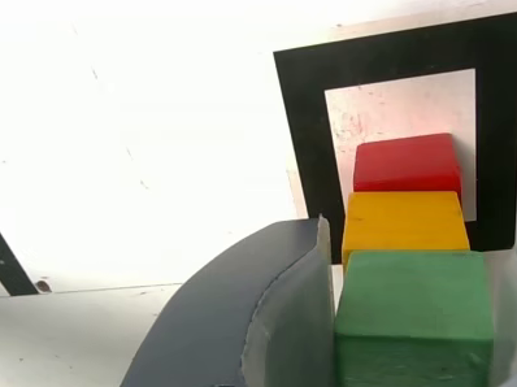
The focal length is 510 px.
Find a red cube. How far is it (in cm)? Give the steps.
Position in the image: (421, 162)
Edge pixels: (357, 160), (459, 165)
Size in the image = sqrt((459 - 357)**2 + (165 - 160)**2) = 102 px
Actual size ~ 4.2 cm
Depth = focal length * actual size / size in the image = 510 * 4.2 / 102 = 21.0 cm
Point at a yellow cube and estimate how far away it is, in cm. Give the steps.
Position in the image: (386, 221)
Edge pixels: (344, 231), (461, 213)
Size in the image = sqrt((461 - 344)**2 + (231 - 213)**2) = 118 px
Actual size ~ 4.1 cm
Depth = focal length * actual size / size in the image = 510 * 4.1 / 118 = 17.7 cm
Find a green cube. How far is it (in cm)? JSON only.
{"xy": [415, 334], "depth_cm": 11.8}
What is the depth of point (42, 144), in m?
0.238
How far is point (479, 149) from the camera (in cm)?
21.9
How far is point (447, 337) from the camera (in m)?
0.117
